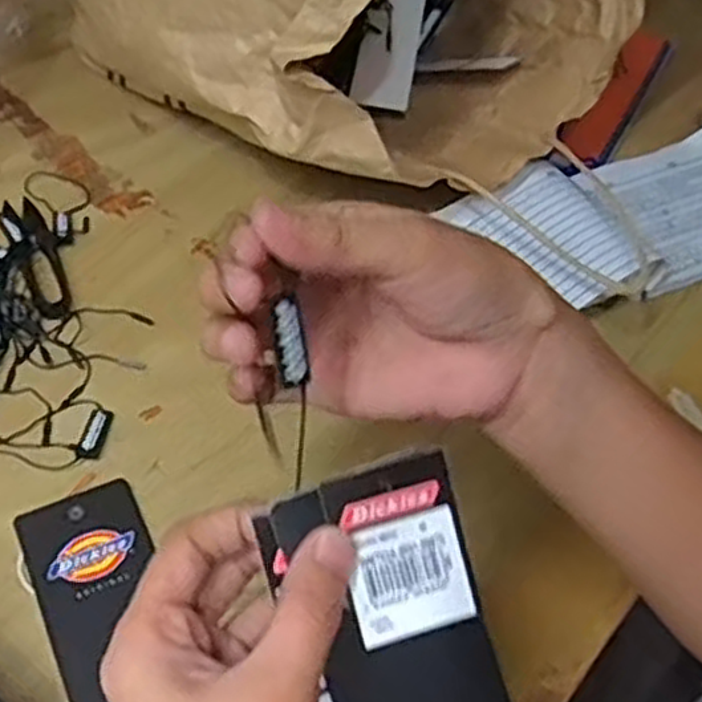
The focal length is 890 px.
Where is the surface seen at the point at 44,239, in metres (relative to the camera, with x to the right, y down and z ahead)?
(-0.171, -0.063, 0.493)

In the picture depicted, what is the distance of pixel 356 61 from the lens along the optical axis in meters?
0.59

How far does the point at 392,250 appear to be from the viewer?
25.8 cm

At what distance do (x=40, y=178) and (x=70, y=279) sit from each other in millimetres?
89

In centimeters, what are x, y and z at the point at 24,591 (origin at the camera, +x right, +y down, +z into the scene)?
(-13.2, 9.6, 36.4)

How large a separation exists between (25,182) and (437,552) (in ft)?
1.24

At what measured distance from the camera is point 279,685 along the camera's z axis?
23.3 cm

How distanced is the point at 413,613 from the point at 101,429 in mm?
206

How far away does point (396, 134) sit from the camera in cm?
56.7

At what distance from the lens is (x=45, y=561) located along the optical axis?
373 mm

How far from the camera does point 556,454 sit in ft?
0.95

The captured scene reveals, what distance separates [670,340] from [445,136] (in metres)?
0.19

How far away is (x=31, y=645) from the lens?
1.150ft

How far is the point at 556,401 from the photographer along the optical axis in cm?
28.0

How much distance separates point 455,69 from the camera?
586mm

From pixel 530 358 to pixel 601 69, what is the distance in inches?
12.82

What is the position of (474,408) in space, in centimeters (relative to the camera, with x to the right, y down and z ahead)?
(3.8, 1.7, 27.9)
